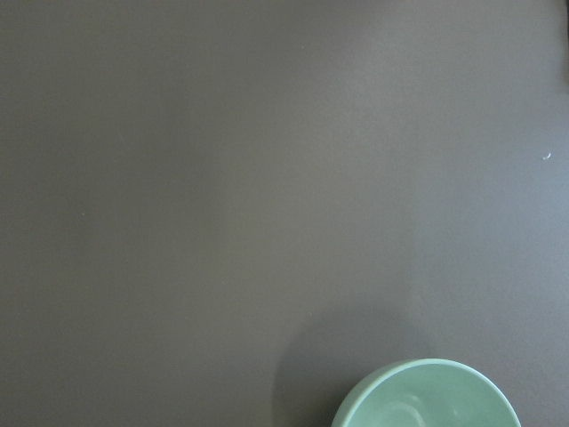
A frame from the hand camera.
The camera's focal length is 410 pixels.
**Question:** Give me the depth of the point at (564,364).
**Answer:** 345 millimetres

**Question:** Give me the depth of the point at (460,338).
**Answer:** 327 millimetres

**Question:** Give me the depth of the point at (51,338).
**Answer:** 262 millimetres

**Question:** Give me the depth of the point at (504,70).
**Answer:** 371 millimetres

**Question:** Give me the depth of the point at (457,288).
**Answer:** 332 millimetres

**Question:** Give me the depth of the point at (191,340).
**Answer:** 281 millimetres

